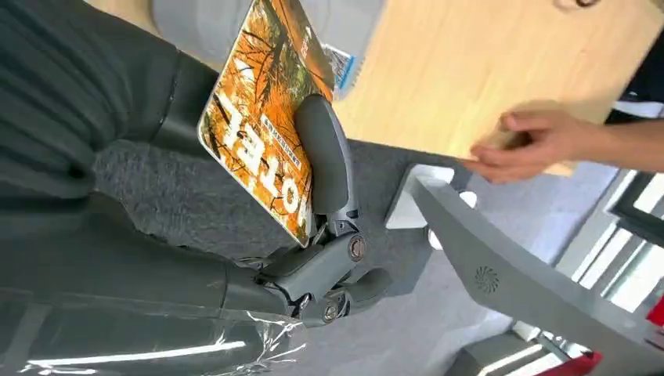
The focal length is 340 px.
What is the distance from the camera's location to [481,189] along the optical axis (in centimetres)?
180.2

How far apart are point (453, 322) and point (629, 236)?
1691mm

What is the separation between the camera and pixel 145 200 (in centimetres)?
98.7

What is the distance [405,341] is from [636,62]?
2.204 m

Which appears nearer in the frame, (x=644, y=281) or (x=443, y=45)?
(x=443, y=45)

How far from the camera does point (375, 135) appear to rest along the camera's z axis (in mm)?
298

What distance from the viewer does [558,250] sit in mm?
2879

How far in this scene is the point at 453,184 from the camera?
1.643 metres

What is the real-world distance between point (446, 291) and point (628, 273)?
182.5 centimetres

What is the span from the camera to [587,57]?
0.398 meters

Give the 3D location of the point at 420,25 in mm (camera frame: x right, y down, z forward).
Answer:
(70, -131, 266)

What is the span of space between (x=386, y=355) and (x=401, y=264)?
86.2cm

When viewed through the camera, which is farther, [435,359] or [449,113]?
[435,359]

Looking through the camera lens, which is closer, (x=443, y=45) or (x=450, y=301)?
(x=443, y=45)

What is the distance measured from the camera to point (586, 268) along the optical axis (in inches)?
115.50

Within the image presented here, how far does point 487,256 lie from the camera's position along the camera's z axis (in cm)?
115.9

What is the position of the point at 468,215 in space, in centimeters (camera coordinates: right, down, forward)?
(53.9, 9.7, 133.9)
